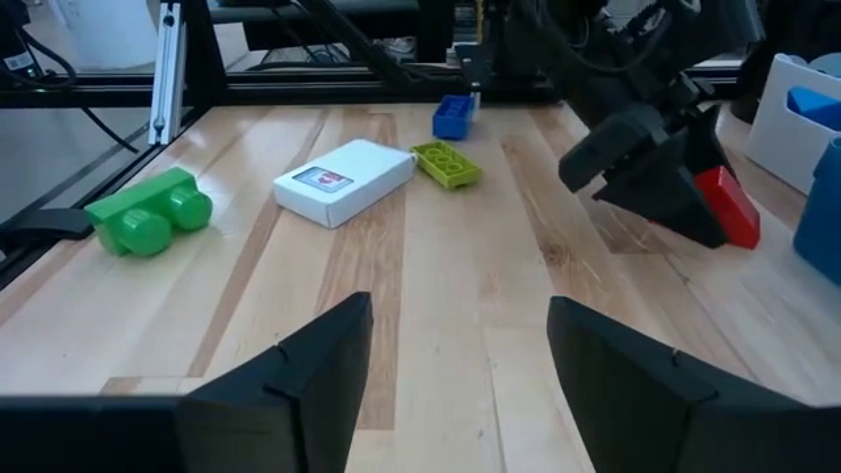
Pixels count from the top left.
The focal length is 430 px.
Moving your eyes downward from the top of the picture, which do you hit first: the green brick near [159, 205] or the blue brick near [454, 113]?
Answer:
the blue brick
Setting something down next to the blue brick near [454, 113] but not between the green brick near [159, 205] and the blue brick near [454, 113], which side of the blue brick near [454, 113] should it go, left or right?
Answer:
right
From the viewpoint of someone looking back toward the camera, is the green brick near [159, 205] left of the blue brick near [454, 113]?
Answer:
no
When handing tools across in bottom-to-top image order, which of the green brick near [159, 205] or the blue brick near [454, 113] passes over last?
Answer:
the blue brick
